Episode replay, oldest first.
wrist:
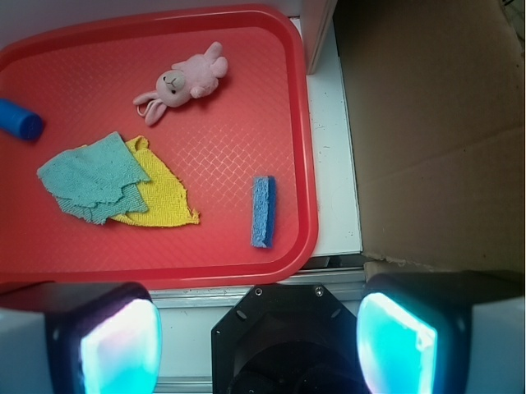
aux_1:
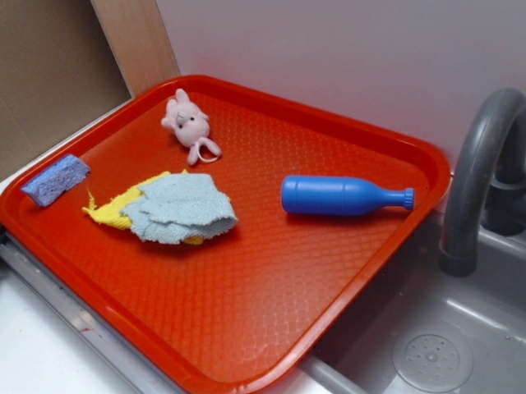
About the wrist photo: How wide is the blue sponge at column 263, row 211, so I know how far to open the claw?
Approximately 0.9 inches.
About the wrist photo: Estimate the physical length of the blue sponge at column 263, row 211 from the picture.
Approximately 2.9 inches.
